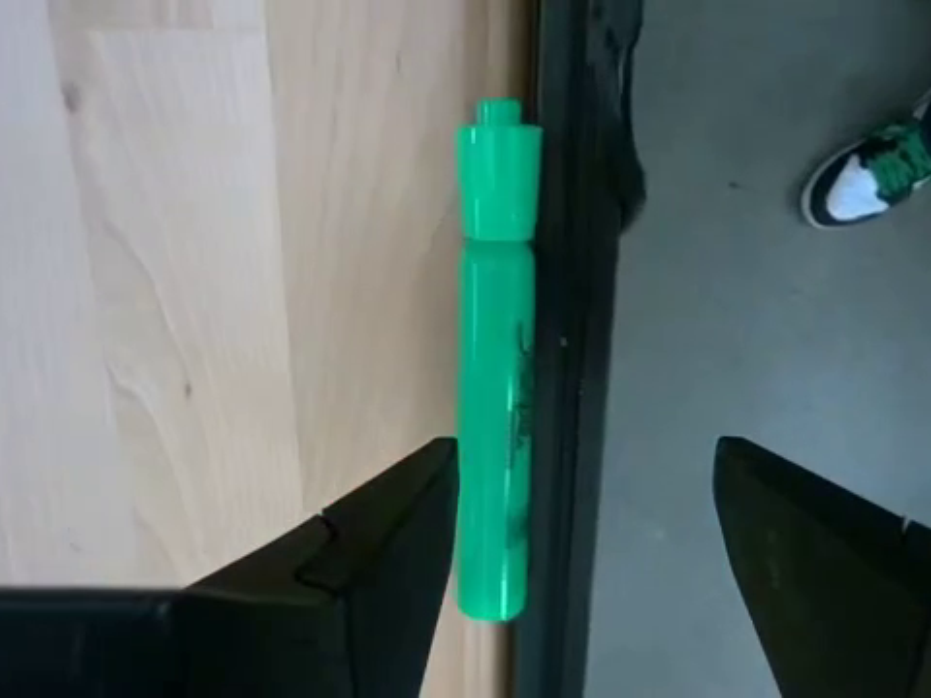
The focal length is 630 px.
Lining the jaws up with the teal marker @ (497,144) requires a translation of thirteen millimetres to the left and fifty-two millimetres up.
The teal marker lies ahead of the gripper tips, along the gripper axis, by thirty-six millimetres.
